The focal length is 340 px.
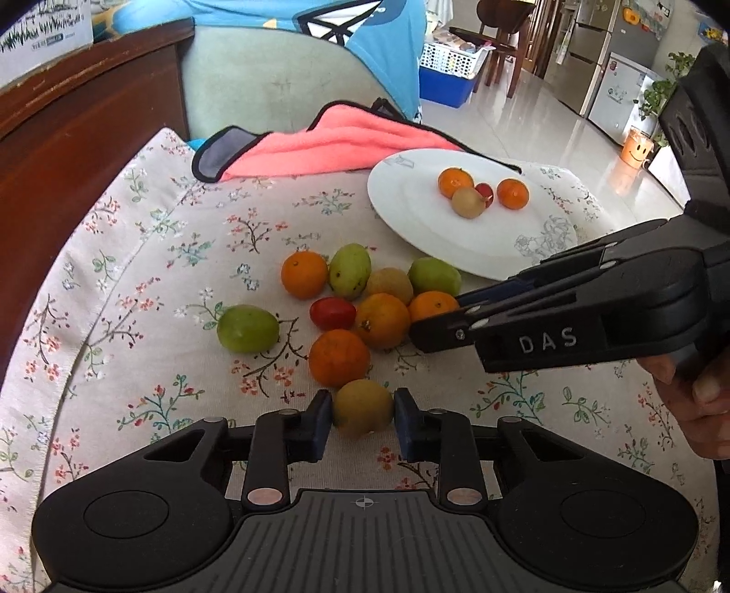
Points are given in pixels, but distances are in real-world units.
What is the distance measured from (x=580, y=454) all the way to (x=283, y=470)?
72 mm

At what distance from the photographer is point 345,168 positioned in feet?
1.070

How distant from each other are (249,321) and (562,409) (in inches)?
7.64

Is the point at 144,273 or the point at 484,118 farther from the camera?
the point at 484,118

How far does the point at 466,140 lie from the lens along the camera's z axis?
1.215 m

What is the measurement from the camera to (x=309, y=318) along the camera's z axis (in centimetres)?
20.8

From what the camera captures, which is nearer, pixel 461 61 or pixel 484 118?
pixel 461 61

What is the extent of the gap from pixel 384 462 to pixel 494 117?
6.207ft

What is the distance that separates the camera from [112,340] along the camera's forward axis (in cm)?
18.2

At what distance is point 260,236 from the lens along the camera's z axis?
0.249 meters

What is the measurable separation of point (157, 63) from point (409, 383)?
1.369 feet

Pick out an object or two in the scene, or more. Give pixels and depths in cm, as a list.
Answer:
- red tomato (332, 313): 19.5 cm
- yellow-brown fruit (363, 406): 13.8 cm

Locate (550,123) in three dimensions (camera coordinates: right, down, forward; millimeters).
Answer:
(1175, -1232, 1700)

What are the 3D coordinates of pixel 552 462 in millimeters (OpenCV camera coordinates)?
(43, 34, 66)

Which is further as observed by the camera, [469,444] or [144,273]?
[144,273]

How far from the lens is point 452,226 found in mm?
274

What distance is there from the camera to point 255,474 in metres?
0.068

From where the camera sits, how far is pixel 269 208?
0.275 metres
